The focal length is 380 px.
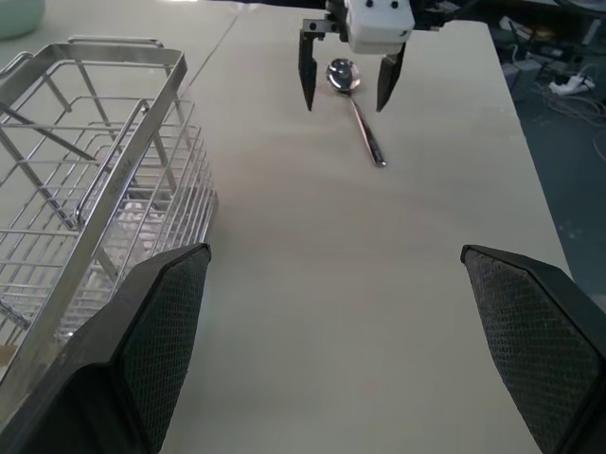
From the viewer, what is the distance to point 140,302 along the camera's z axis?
0.07 metres

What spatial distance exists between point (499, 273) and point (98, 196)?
0.15 meters

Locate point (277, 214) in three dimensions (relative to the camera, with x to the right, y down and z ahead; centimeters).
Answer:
(-2.2, -1.2, 32.4)

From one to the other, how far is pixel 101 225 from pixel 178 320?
0.11 meters

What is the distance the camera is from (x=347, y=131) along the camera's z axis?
394mm

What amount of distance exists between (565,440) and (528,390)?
11 mm

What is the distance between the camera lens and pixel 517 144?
1.292 feet

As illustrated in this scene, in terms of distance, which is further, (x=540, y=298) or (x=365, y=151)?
(x=365, y=151)

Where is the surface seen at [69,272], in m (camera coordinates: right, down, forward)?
(-0.088, 0.017, 0.140)

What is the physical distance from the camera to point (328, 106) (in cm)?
42.1

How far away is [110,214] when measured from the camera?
167 millimetres

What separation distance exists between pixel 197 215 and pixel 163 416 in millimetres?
214

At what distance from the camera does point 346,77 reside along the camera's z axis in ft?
1.42

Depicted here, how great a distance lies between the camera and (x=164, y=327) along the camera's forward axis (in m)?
0.07

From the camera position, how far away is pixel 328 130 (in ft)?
1.30

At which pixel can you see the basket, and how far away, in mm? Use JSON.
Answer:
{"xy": [123, 161], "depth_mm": 176}

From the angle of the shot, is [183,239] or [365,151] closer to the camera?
[183,239]

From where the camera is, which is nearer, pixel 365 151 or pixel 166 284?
pixel 166 284
